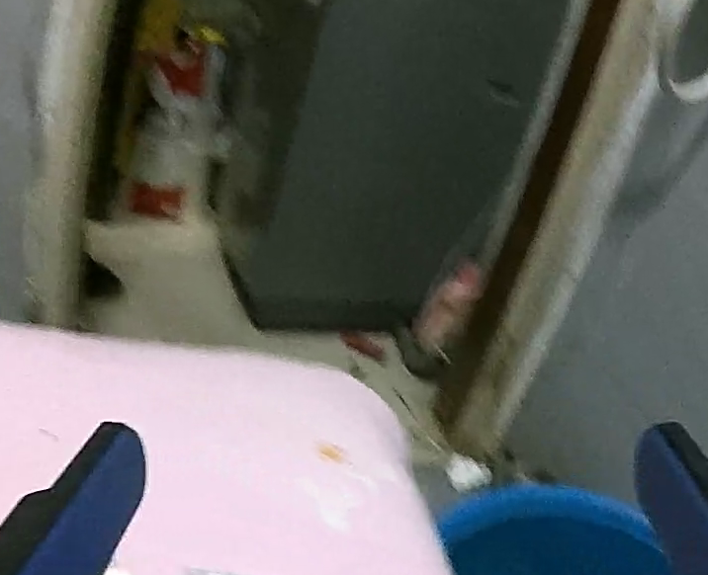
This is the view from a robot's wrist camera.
Q: Depth estimate for pixel 142,414, please. I need it in millimetres. Return JSON.
A: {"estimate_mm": 276}
Q: Which sits further from the lens, pixel 269,110 or pixel 678,539? Return JSON.
A: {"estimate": "pixel 269,110"}
Q: How far away does pixel 255,369 sit from the point where this was shot, in millimetres? Return JSON.
A: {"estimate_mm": 336}
